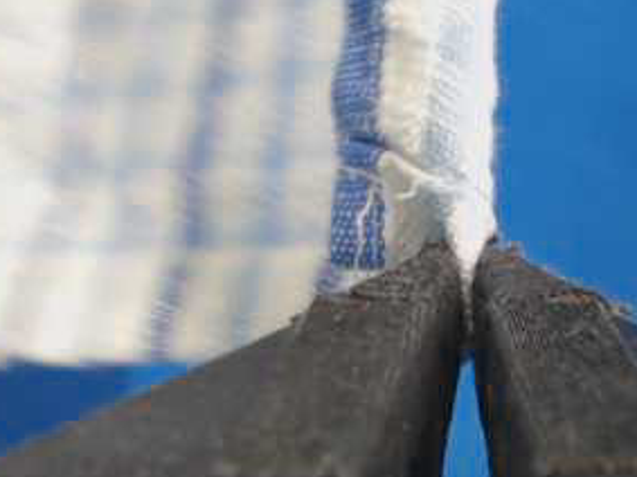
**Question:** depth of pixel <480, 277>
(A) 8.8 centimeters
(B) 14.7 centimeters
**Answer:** B

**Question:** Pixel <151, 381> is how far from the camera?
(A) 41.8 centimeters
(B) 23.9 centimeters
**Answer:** B

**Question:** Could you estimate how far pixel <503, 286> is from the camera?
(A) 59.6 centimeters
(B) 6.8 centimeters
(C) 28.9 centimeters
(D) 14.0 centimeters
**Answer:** D

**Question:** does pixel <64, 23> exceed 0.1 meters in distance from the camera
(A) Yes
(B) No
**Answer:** A

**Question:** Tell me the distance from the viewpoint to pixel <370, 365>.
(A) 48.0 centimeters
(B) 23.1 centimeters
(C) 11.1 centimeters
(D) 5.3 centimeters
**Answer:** C

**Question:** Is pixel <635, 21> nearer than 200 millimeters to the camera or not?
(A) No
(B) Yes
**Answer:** A

